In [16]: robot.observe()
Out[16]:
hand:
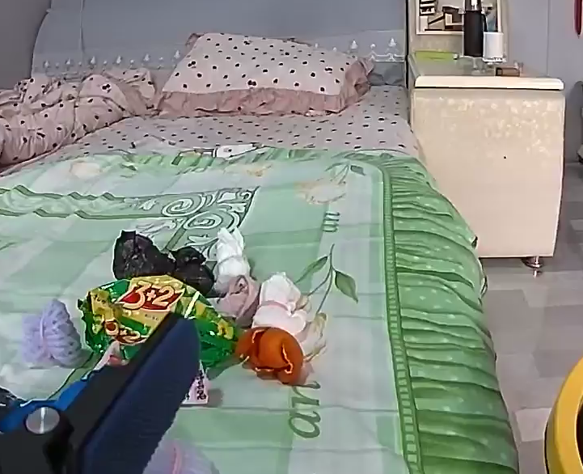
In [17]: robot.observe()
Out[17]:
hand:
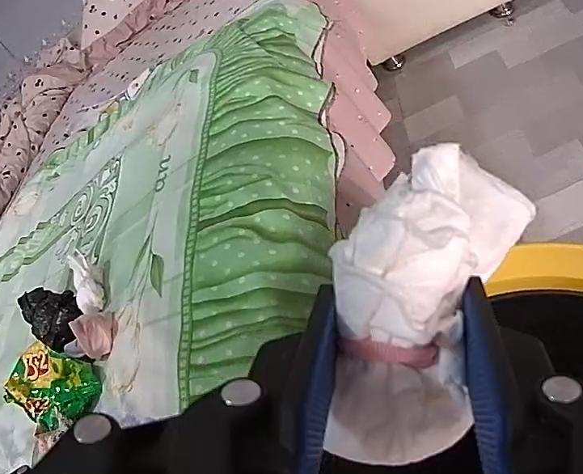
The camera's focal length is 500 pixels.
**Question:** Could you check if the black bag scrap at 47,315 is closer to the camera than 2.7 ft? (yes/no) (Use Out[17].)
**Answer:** yes

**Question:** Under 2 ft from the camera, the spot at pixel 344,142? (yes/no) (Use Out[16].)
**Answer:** no

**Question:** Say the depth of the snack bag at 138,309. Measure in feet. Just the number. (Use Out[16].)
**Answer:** 1.6

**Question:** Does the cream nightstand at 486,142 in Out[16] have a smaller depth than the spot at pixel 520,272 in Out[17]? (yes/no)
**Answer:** no

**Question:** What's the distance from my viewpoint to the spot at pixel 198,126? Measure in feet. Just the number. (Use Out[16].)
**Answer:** 5.5

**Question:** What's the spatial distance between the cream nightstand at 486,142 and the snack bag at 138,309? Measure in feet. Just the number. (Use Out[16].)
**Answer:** 3.8

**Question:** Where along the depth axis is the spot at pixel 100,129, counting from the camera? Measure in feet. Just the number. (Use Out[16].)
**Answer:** 5.7

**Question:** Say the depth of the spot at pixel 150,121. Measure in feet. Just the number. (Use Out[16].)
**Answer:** 5.8

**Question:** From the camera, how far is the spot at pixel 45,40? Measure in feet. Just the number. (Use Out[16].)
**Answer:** 7.8

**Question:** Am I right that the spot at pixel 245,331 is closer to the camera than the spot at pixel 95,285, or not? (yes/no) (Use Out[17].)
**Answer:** yes

